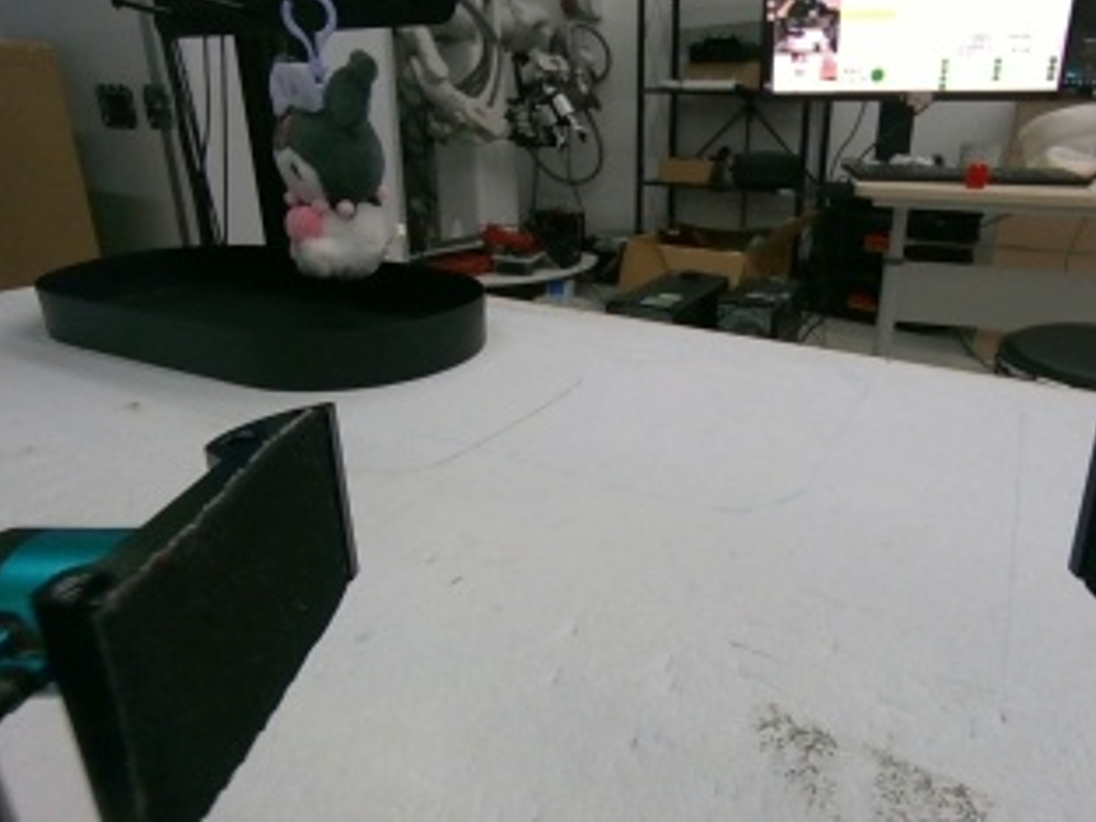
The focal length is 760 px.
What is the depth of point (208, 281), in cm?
55.4
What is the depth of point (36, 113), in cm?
169.0
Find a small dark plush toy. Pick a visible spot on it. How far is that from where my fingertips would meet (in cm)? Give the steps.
Where the fingertips would meet: pixel (690, 445), depth ≈ 11.2 cm
Small dark plush toy: pixel (327, 148), depth ≈ 41.5 cm
Ahead = object depth - fingertip depth = 41.5 - 11.2 = 30.3 cm
Right of the fingertips ≈ -17.4 cm
Down from the fingertips ≈ -14.5 cm
Straight-line distance = √(ahead² + right² + down²) = √(30.3² + (-17.4)² + (-14.5)²) = 37.8 cm
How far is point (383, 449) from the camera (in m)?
0.310
